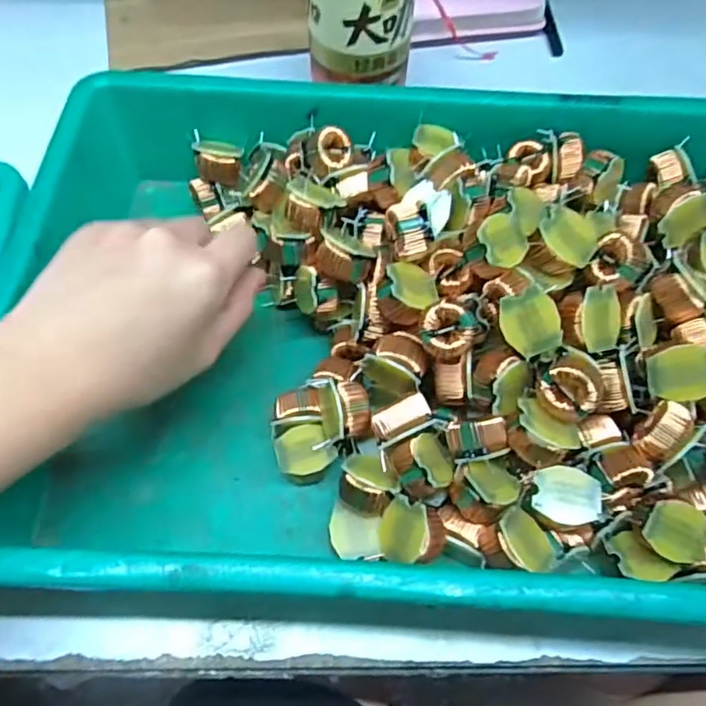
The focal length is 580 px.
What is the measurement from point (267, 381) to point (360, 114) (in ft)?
0.561

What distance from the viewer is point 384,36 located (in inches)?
14.62

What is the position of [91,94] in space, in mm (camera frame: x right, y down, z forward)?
(-153, -150, 342)

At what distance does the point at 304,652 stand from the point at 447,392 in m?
0.142

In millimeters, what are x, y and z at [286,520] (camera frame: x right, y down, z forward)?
(-35, 88, 300)

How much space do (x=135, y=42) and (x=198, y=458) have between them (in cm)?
36.3

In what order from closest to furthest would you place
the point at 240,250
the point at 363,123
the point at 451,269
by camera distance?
the point at 240,250 → the point at 451,269 → the point at 363,123

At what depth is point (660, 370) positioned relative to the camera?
0.272 m

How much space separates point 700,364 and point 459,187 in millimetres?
143

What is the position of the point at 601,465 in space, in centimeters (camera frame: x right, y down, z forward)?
(11.4, 5.2, 26.7)

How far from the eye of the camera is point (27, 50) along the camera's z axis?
0.508m

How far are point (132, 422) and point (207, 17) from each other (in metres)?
0.361

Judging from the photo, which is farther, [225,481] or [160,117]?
[160,117]

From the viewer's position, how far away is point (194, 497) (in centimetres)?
30.4

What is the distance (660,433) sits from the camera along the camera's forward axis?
262 mm

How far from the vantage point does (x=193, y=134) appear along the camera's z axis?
0.373 m

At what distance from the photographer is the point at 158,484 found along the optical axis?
1.004 feet

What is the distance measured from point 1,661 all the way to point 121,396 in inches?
5.88

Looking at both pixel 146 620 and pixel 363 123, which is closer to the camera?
pixel 146 620

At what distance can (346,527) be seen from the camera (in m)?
0.281

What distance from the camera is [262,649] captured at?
0.902ft

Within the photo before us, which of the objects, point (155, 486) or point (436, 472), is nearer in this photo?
point (436, 472)

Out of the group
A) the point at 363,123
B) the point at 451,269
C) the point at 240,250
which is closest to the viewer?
the point at 240,250
